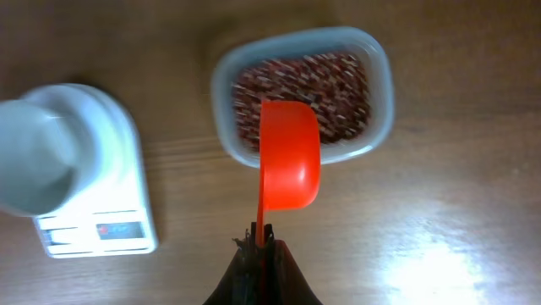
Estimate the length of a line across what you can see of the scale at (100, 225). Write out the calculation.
Actual size ≈ 22.0 cm
Edge pixels: (82, 85), (97, 255)
Size in pixels = √((97 - 82)² + (255 - 85)²) = 171 px
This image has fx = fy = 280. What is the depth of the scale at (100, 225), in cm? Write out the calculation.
Distance from the camera = focal length · actual size / size in pixels = 280 · 22.0 / 171 = 36.0 cm
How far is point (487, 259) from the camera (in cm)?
32.2
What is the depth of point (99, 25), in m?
0.343
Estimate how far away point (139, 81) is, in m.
0.345
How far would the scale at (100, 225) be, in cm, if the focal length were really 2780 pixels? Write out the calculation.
Distance from the camera = focal length · actual size / size in pixels = 2780 · 22.0 / 171 = 357.7 cm
